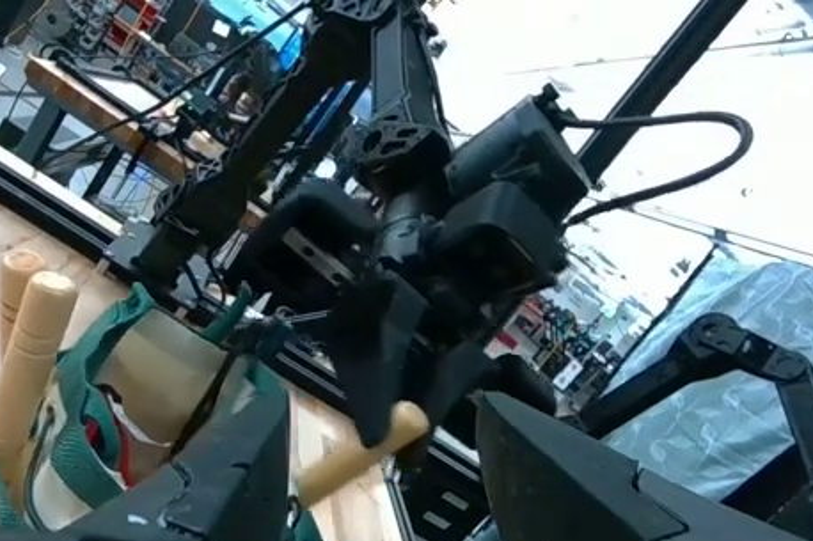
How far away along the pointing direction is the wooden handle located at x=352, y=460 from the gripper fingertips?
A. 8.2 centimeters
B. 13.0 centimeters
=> B. 13.0 centimeters
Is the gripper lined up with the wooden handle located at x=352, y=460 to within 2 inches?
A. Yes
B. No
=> B. No
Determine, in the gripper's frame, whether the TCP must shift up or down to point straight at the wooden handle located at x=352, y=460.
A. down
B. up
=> A. down
